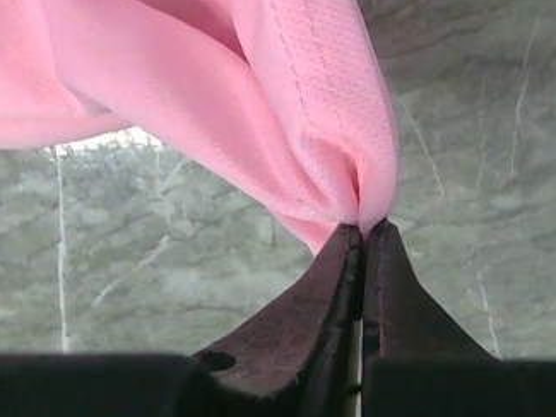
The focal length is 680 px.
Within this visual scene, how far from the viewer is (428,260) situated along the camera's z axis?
22.6 cm

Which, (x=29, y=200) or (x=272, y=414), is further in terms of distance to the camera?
(x=29, y=200)

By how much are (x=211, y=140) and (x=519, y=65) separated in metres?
0.091

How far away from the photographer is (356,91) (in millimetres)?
148

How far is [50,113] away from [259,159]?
71 millimetres

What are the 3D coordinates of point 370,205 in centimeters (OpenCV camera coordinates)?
(2.1, -0.1, 14.9)

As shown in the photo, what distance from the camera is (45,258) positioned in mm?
265

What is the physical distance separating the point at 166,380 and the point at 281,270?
208mm

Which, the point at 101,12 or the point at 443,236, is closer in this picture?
the point at 101,12

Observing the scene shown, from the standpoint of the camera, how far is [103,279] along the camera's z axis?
263 millimetres

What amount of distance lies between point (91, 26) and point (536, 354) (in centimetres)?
18.1

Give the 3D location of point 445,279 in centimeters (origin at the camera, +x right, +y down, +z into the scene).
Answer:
(5.8, 2.5, 22.8)

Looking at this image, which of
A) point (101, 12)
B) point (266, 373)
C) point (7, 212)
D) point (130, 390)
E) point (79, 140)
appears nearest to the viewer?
point (130, 390)

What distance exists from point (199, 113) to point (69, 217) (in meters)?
0.095

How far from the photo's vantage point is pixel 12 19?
197mm

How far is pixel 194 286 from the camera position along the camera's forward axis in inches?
10.03

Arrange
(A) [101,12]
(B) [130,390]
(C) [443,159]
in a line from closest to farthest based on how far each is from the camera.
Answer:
(B) [130,390] < (A) [101,12] < (C) [443,159]

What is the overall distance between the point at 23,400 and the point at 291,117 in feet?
0.408

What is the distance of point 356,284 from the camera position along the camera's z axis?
0.107 meters

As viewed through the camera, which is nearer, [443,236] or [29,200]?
[443,236]

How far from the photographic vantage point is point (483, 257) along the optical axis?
22.1cm

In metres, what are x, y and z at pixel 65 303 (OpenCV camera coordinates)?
(-0.078, 0.035, 0.273)

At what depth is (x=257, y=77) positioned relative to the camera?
0.170m
